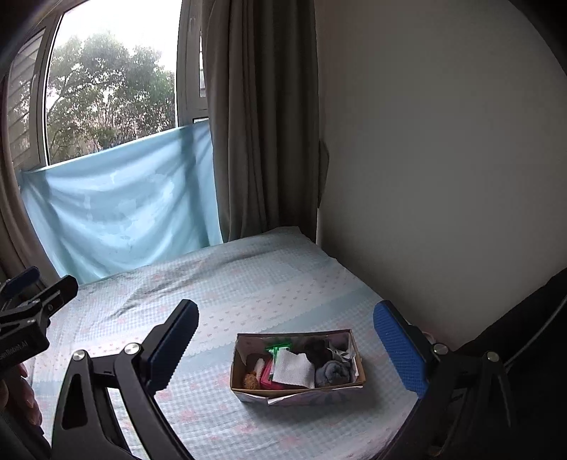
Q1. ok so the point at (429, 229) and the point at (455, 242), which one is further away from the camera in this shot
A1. the point at (429, 229)

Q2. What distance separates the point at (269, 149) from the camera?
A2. approximately 1.000 meters

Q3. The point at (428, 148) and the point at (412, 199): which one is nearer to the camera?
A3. the point at (428, 148)

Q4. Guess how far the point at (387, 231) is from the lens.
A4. approximately 0.818 meters

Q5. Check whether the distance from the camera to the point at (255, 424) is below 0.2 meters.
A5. no

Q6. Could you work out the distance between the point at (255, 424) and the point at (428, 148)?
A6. approximately 0.948 meters

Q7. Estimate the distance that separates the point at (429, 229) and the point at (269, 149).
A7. approximately 0.798 meters

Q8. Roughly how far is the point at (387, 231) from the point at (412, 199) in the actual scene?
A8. approximately 0.187 meters

